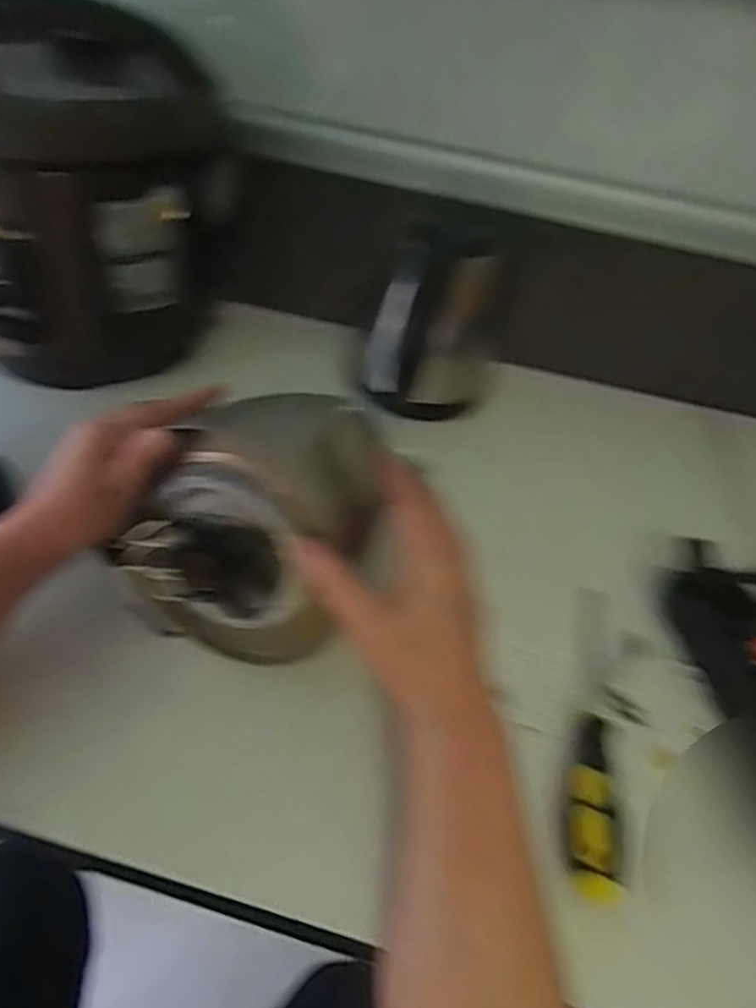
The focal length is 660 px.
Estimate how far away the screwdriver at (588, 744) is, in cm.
36.5
